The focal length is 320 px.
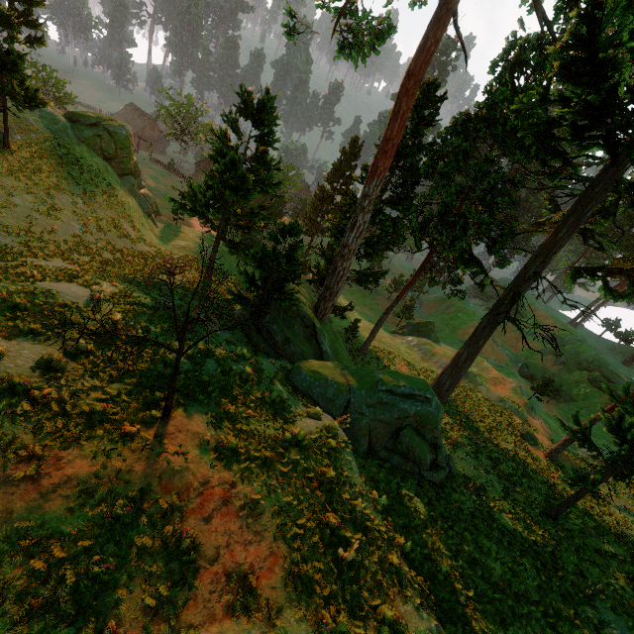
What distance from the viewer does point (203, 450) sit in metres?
8.66

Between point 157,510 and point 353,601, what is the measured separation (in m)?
5.07

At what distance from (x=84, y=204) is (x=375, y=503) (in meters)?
31.0

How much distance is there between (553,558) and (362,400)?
10.9m

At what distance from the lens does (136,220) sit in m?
34.8

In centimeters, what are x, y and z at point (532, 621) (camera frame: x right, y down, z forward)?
(696, 984, 1024)

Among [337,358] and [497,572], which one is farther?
[337,358]

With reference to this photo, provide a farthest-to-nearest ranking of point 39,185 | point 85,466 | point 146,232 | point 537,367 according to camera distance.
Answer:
point 537,367
point 146,232
point 39,185
point 85,466

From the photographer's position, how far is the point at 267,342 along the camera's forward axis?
21.1 meters

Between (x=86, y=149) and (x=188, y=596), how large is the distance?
38.5 meters

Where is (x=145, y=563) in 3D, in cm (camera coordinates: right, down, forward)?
(-335, 480, 618)

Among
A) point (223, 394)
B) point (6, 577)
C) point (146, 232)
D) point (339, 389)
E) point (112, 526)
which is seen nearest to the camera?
point (6, 577)

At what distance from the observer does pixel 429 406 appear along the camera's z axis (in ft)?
52.0

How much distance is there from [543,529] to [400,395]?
9.93m

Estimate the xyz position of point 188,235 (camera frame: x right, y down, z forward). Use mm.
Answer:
(-17452, -11118, 43125)

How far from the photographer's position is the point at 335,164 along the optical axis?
5312cm

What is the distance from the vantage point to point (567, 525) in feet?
56.8

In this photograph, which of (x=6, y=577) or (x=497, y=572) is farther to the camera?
(x=497, y=572)

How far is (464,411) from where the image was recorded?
100 ft

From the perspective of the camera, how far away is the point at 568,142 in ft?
66.8

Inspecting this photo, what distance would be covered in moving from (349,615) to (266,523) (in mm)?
2662

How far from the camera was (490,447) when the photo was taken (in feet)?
78.9

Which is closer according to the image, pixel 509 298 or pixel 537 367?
pixel 509 298
